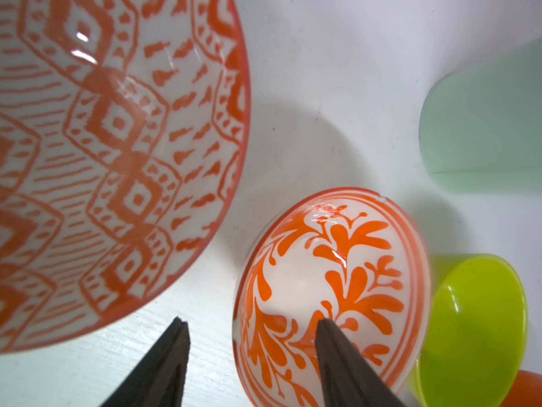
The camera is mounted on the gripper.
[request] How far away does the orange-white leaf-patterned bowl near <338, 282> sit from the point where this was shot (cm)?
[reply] The picture puts the orange-white leaf-patterned bowl near <338, 282> at a depth of 15.9 cm.
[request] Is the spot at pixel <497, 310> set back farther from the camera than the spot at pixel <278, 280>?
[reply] yes
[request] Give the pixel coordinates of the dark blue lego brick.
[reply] I can't answer that: there isn't a dark blue lego brick in the photo.
